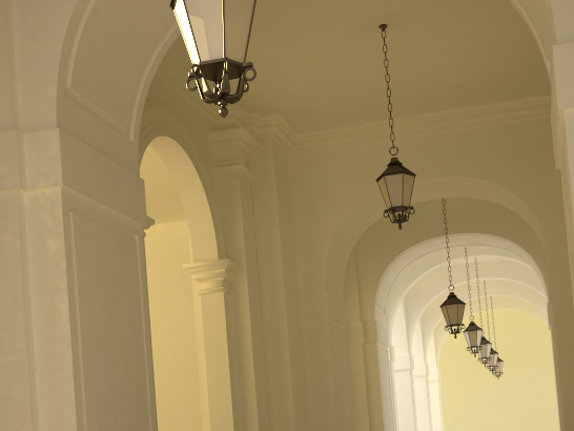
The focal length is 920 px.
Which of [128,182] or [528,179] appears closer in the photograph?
[128,182]

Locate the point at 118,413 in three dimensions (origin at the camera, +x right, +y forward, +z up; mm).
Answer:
(-1347, 7251, -1562)

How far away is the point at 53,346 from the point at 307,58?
6964 mm

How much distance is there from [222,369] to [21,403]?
258 inches

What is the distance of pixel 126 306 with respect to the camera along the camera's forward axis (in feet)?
25.4

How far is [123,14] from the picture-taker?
785 centimetres

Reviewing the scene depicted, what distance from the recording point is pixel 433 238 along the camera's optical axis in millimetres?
19363

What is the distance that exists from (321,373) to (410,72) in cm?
488

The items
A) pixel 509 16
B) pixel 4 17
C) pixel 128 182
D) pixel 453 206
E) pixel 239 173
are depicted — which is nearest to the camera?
pixel 4 17

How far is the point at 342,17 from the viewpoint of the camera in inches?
459

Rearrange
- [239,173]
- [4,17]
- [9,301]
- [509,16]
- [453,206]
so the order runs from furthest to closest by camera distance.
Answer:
[453,206] > [239,173] > [509,16] > [4,17] > [9,301]

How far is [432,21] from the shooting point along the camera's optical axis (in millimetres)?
11911

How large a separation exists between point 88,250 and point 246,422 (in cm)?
655

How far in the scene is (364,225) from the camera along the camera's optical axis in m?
16.3

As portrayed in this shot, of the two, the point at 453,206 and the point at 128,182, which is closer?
the point at 128,182

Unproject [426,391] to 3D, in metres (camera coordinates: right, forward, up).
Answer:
(4.82, 31.28, -6.03)

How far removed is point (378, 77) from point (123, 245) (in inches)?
259

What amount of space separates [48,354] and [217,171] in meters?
7.53

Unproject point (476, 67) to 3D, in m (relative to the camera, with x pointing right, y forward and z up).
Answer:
(2.67, 13.40, 2.04)

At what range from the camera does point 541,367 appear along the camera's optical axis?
39279 mm

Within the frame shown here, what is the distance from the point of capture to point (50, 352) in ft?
22.2

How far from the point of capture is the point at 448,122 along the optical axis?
1503 centimetres

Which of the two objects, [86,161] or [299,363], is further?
[299,363]
